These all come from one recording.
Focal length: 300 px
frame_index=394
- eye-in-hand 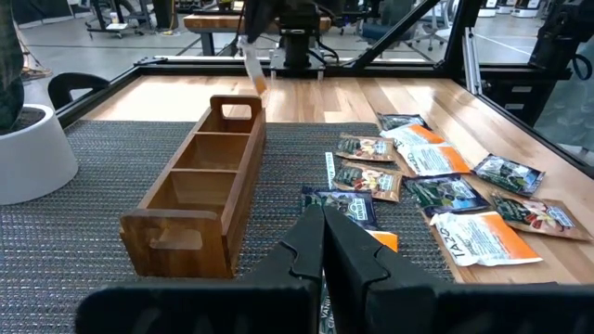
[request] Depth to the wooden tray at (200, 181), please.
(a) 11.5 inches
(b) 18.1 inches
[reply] a
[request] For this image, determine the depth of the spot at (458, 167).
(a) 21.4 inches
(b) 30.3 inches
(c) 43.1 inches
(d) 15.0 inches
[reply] d
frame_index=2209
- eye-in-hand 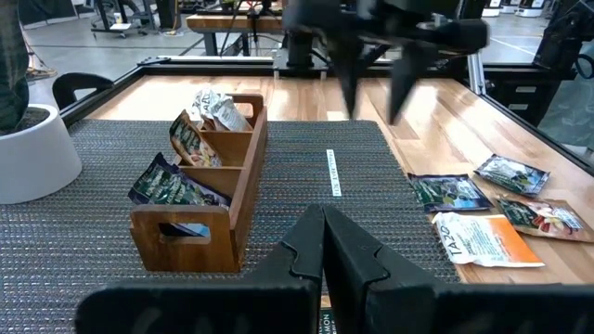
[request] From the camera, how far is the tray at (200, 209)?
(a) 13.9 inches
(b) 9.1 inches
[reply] b
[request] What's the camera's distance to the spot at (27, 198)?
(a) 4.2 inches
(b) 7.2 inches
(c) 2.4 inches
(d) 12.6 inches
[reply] d
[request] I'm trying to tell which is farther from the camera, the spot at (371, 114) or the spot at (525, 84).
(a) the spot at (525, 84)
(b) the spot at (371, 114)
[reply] a
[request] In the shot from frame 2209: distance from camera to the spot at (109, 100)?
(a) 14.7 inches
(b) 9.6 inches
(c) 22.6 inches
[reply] c
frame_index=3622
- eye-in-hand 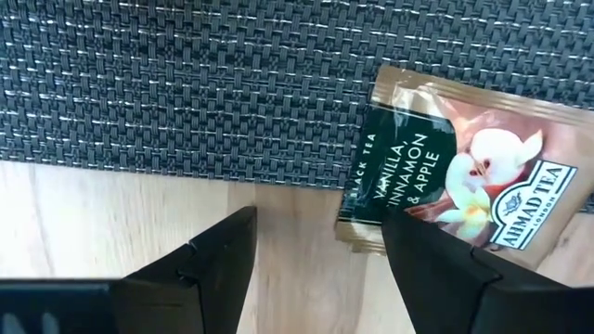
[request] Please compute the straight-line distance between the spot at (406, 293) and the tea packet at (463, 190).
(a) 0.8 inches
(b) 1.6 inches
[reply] b
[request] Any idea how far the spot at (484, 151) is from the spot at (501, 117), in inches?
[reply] 0.5 inches
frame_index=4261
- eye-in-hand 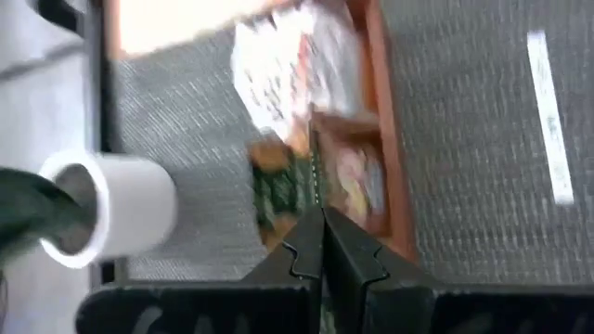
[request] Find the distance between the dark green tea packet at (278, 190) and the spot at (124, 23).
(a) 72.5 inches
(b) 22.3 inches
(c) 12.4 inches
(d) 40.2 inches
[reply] c
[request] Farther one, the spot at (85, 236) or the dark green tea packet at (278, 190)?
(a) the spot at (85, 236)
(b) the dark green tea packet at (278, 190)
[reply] a
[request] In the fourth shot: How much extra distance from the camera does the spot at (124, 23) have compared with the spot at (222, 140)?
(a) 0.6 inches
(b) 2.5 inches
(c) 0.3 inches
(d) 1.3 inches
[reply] b
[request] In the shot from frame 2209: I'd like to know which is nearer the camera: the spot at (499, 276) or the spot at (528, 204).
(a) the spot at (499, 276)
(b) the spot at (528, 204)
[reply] a
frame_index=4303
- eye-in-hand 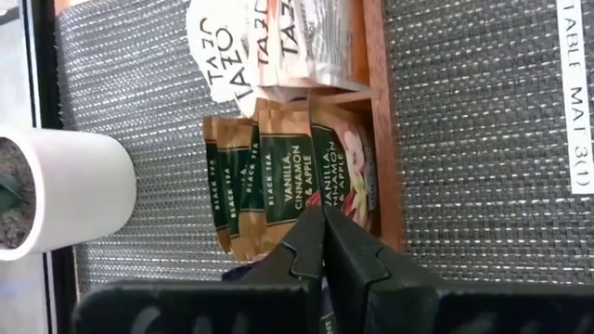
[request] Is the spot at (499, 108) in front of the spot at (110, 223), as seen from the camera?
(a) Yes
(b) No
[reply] a
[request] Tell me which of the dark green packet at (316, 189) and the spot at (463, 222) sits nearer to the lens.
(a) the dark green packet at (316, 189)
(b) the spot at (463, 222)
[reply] a
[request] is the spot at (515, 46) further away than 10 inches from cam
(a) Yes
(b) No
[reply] b
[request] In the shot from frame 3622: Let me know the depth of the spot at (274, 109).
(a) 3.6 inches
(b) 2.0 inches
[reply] a
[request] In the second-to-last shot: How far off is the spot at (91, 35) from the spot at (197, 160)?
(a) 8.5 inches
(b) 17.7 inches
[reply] a
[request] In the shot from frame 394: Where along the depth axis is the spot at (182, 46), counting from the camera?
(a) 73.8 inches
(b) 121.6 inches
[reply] b
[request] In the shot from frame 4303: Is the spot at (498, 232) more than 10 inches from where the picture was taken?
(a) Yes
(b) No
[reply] b
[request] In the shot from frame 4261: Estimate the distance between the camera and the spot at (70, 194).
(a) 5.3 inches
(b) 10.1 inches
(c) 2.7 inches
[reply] b
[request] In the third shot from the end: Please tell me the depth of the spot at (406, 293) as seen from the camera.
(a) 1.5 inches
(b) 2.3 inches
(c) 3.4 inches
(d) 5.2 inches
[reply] c
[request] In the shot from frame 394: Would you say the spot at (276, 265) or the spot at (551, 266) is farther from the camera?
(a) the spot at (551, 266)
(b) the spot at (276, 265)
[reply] a
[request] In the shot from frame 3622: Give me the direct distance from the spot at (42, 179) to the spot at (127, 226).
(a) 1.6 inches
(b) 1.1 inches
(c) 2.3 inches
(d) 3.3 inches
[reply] b
